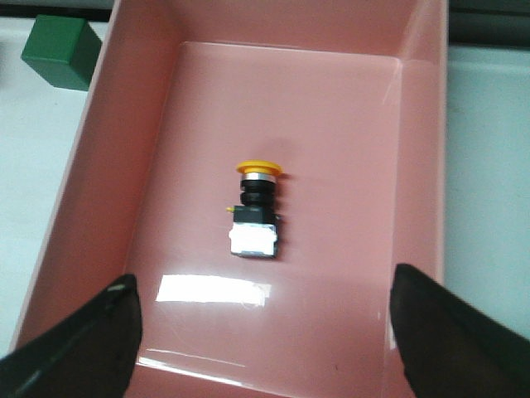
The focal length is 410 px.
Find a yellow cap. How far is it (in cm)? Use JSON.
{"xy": [249, 166], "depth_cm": 33.0}
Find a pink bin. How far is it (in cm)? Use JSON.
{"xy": [326, 90], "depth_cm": 38.2}
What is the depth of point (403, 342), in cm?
10.5
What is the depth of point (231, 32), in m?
0.387
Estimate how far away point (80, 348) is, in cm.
7.9
